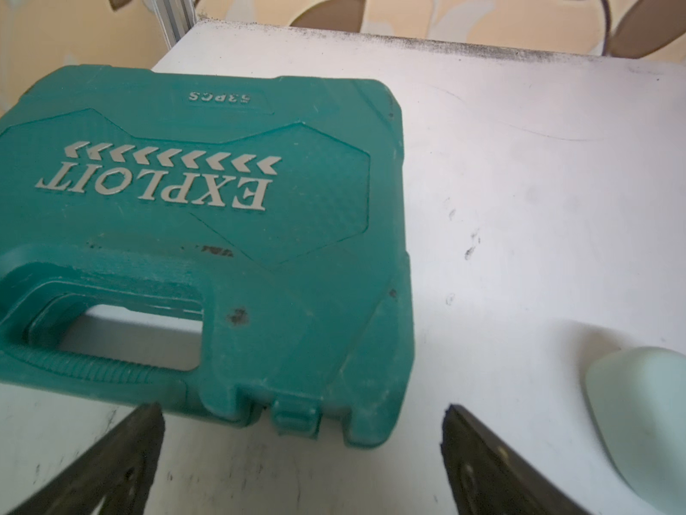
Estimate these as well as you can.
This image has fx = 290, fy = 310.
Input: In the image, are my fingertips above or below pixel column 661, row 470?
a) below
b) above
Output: b)
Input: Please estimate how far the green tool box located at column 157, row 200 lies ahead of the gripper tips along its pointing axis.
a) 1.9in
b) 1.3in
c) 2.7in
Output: c)
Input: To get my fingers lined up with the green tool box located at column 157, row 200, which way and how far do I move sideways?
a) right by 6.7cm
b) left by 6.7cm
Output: b)
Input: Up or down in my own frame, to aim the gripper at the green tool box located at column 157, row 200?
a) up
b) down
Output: a)
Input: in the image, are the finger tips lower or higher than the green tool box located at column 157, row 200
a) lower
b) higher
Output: a)
